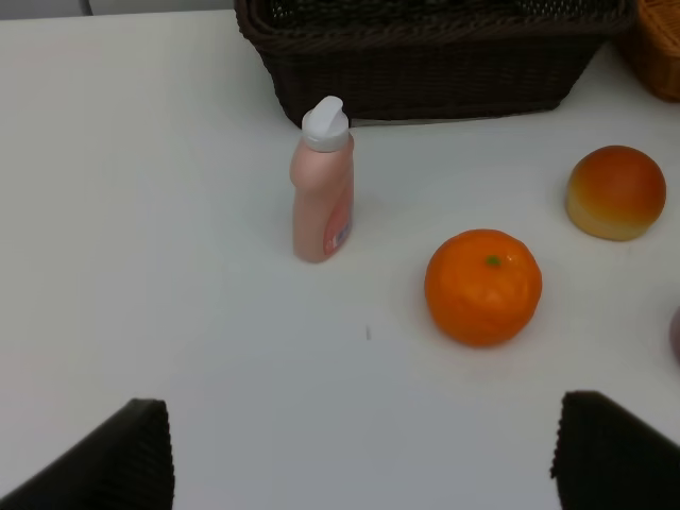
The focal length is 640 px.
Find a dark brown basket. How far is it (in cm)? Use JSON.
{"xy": [425, 64], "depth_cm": 48.0}
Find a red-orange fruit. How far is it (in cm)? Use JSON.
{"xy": [616, 191], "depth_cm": 44.6}
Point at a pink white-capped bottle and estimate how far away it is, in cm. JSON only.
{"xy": [323, 186], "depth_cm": 39.6}
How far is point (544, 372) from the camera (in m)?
0.405
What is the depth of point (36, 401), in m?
0.386
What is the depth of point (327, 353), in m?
0.410
